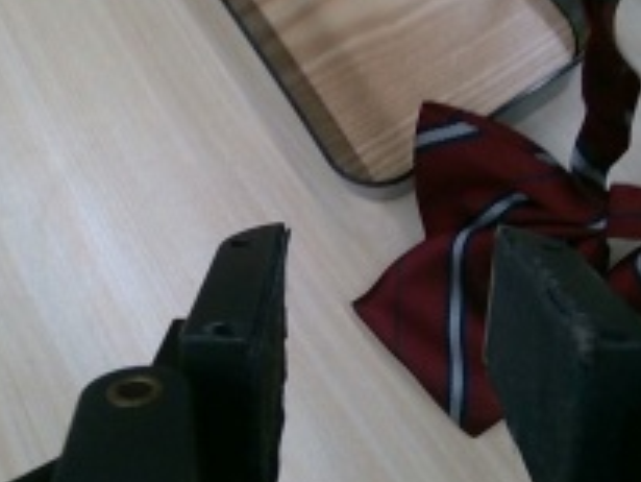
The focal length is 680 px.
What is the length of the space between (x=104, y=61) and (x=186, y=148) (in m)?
0.05

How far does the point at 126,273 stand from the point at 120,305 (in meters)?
0.01

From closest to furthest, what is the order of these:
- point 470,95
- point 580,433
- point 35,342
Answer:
point 580,433 → point 470,95 → point 35,342

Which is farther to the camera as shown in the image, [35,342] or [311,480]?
[35,342]

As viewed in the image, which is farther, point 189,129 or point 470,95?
point 189,129

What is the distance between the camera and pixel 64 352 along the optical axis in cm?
25.3

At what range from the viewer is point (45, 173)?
26.4 cm

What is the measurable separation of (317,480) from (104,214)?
12.5 cm

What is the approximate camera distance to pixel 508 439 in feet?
0.75

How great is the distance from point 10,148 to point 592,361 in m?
0.25

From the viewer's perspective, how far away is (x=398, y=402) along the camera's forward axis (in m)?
0.23

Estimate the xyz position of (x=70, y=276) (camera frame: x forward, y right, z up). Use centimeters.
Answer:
(25.7, -9.5, -1.4)

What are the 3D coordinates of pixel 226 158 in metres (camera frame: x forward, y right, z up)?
(0.254, -0.035, 0.031)

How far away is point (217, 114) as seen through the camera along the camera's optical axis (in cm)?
25.7

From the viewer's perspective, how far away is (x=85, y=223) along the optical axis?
0.848 ft

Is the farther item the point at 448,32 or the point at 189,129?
the point at 189,129

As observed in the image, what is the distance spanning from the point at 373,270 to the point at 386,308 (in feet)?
0.06

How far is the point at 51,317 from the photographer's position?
0.839ft

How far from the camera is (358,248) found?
0.24 metres

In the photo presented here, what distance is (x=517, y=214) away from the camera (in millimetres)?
209

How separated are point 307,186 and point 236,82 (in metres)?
0.05

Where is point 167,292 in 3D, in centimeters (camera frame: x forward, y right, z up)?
(25.0, -5.7, -1.9)

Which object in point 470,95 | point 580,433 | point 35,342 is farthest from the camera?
point 35,342
